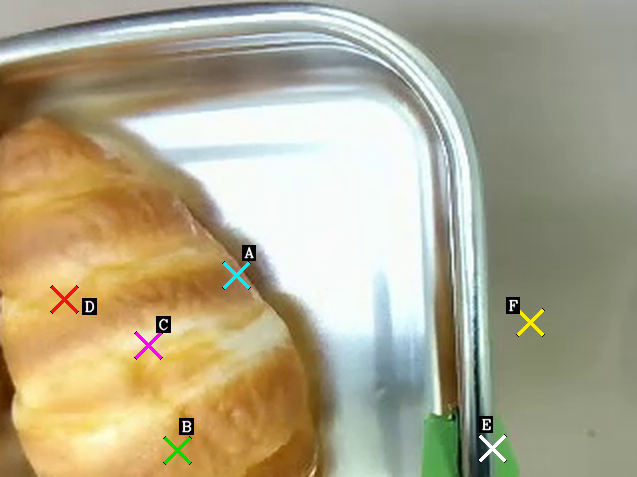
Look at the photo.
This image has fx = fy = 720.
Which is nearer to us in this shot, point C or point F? point C
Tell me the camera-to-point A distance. 156 mm
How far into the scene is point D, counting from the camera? 142 mm
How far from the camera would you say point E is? 122 mm
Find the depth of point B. 138 mm
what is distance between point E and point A 66 mm
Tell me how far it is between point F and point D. 163 mm
